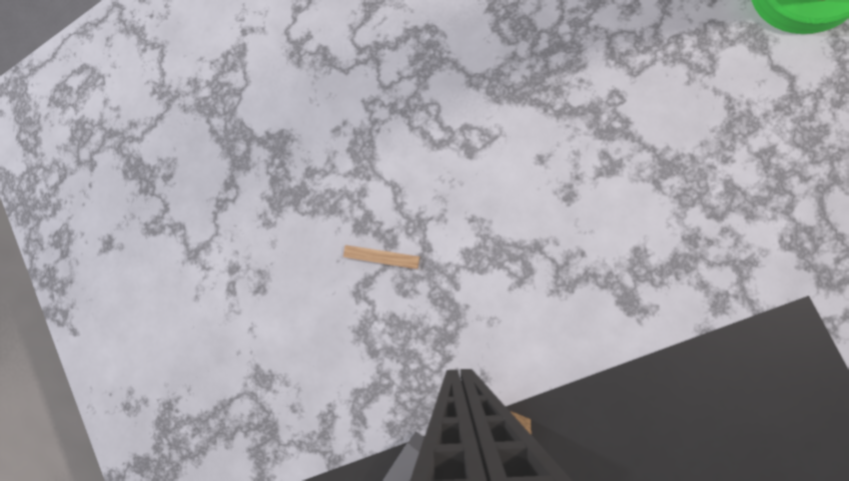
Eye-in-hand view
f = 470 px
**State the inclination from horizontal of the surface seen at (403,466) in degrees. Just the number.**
0

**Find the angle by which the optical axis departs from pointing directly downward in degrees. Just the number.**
13

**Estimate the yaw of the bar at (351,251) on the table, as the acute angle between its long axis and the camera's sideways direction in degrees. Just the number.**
9

